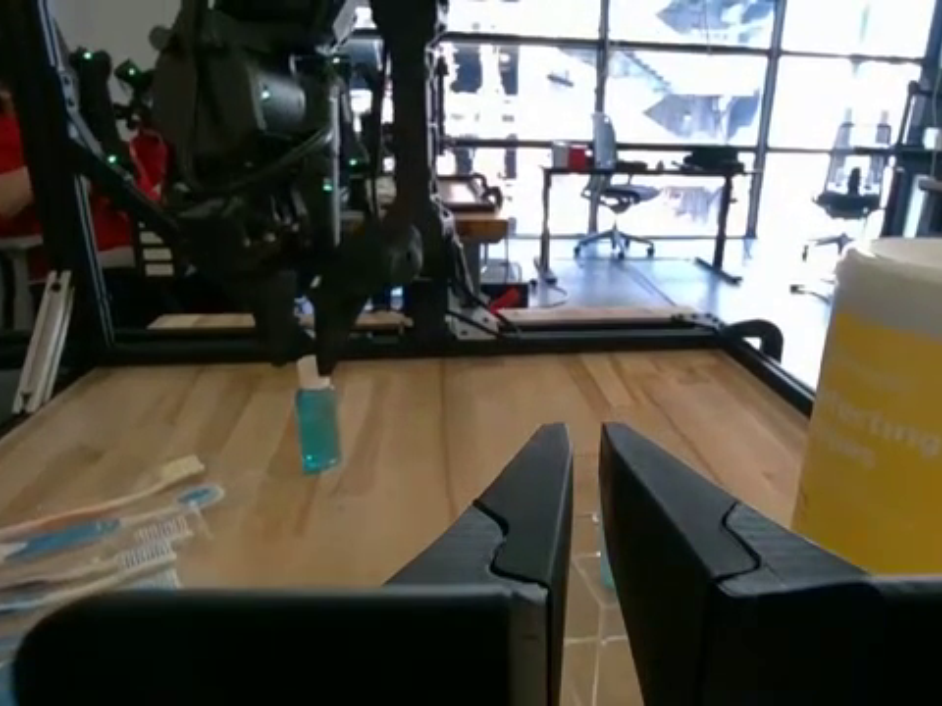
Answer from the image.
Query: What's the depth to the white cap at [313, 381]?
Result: about 483 mm
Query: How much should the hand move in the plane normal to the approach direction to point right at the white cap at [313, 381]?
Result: 180 mm left and 139 mm down
